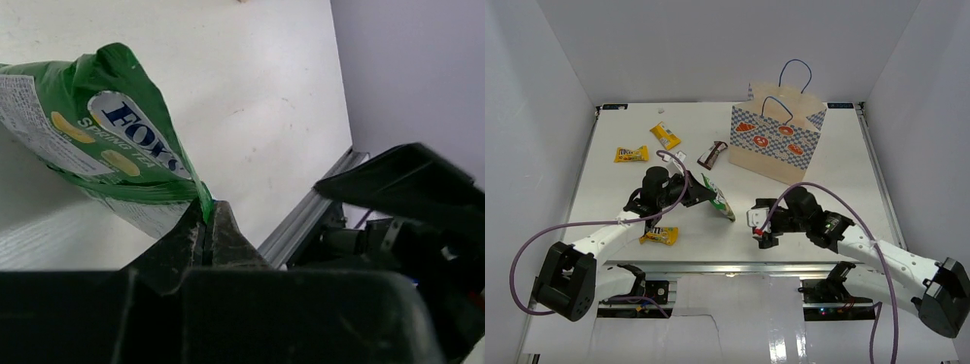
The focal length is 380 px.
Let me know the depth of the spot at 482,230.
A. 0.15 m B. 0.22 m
B

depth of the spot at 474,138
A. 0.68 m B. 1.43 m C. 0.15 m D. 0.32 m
A

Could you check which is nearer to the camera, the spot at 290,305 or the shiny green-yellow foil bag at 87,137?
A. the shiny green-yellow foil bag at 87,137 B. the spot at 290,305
B

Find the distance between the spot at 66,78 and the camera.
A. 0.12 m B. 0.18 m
A

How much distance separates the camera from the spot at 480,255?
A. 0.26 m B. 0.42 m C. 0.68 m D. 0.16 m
A

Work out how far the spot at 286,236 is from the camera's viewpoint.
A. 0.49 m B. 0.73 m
A

